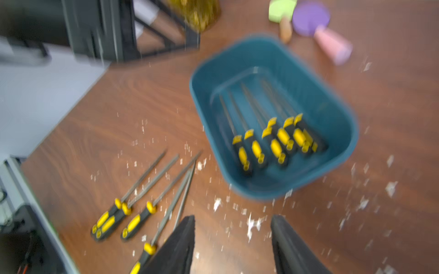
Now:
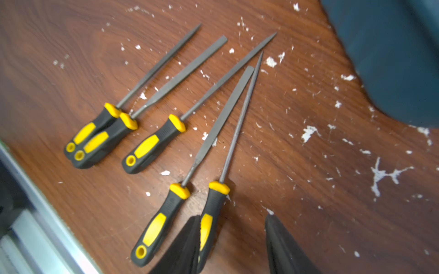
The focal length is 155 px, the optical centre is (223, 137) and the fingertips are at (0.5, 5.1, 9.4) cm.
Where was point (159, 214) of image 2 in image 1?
[136, 264]
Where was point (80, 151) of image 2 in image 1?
[99, 231]
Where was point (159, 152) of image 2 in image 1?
[141, 226]
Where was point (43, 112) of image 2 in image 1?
[81, 208]
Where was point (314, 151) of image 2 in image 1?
[219, 215]
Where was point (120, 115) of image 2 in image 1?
[122, 206]
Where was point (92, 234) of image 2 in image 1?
out of view
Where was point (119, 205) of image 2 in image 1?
[117, 263]
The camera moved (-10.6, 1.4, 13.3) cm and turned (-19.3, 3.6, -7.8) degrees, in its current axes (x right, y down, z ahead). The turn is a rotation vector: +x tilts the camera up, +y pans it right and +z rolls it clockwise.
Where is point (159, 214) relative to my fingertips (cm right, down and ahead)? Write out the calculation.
In image 1: (136, 264)
Lens distortion: small
Corrected for the turn = (136, 264) rotated by (19.3, -3.6, 7.8) degrees = (128, 186)
Disparity in x = 128 - 159 = -31 px
Pixels from centre = 128 - 223 = -95 px
Depth = (focal length × move right - pixels from centre × move ahead) / disparity = (155 × (-10.6) - (-95) × 13.3) / (-31) = (-1643 - (-1263.5)) / (-31) = -379.5 / (-31) = 12.2 cm
Right of the camera ≈ -5.1 cm
Down from the camera ≈ 5.7 cm
Offset = (right, down, depth) - fingertips = (-5.1, 5.7, 12.2) - (0.5, 5.1, 9.4) = (-5.6, 0.6, 2.8) cm
Between the fingers? no
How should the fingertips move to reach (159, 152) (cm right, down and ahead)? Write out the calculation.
In image 1: (141, 226)
Lens distortion: small
Corrected for the turn = (141, 226) rotated by (19.3, -3.6, 7.8) degrees = (131, 157)
Disparity in x = 131 - 159 = -28 px
Pixels from centre = 131 - 223 = -92 px
Depth = (focal length × move right - pixels from centre × move ahead) / disparity = (155 × (-10.6) - (-92) × 13.3) / (-28) = (-1643 - (-1223.6)) / (-28) = -419.4 / (-28) = 15.0 cm
Right of the camera = (x - centre x) × depth / focal length = (159 - 223) × 15.0 / 155 = -6.2 cm
Down from the camera = (y - centre y) × depth / focal length = (152 - 137) × 15.0 / 155 = 1.5 cm
Offset = (right, down, depth) - fingertips = (-6.2, 1.5, 15.0) - (0.5, 5.1, 9.4) = (-6.7, -3.6, 5.6) cm
Between the fingers? no
